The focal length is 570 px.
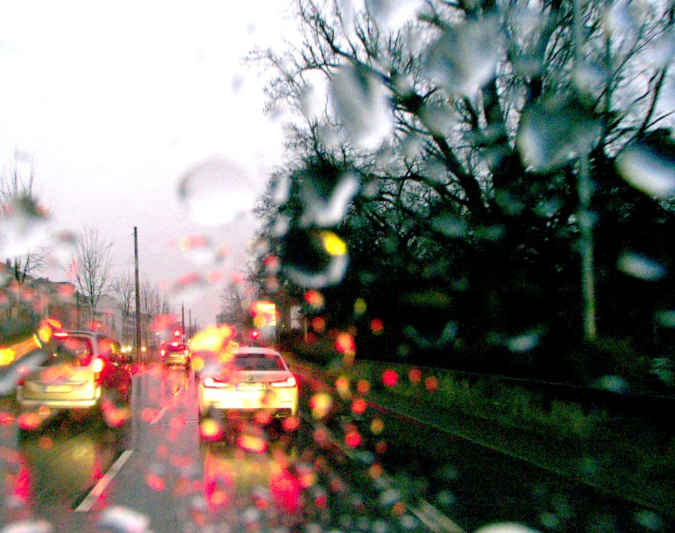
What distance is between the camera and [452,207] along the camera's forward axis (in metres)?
18.3

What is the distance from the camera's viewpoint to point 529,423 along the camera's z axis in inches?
365

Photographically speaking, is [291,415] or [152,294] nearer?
[291,415]

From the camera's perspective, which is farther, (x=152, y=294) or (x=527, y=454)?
(x=152, y=294)

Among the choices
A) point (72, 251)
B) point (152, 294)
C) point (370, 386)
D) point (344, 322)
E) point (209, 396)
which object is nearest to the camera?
point (209, 396)

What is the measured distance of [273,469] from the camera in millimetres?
9396

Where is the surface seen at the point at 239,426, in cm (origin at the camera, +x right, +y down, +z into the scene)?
(-168, 266, 943)

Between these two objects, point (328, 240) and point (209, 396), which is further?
point (328, 240)

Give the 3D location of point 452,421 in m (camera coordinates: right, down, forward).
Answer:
(2.21, 3.13, 12.17)

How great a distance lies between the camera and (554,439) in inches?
340

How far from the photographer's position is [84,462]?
369 inches

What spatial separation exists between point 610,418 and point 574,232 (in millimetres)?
7227

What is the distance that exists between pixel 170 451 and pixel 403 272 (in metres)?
14.8

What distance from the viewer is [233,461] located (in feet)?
30.5

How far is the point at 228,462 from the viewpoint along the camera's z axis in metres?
9.23

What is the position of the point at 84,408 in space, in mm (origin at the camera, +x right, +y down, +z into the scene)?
(-4592, 2512, 9550)

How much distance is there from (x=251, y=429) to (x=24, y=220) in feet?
36.1

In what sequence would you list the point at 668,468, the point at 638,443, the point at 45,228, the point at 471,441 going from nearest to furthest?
the point at 668,468 < the point at 638,443 < the point at 471,441 < the point at 45,228

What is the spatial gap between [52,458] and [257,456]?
3.74m

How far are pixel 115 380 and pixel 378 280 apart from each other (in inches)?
514

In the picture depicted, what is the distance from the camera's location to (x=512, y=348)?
12.7 metres

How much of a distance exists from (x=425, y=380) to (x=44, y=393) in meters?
8.39

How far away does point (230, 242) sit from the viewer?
191ft
